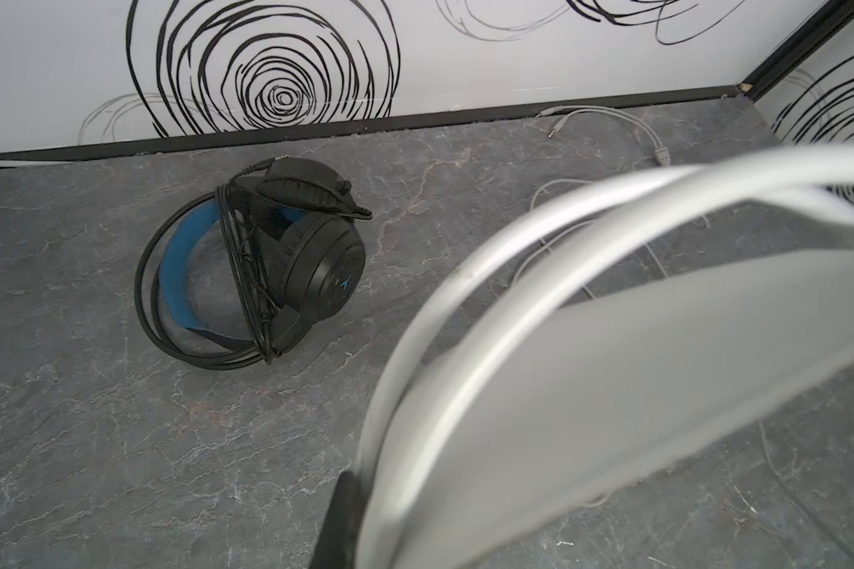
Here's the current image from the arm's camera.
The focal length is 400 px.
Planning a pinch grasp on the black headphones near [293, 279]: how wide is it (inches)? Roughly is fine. 9
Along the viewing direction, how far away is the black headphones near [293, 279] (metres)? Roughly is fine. 0.34
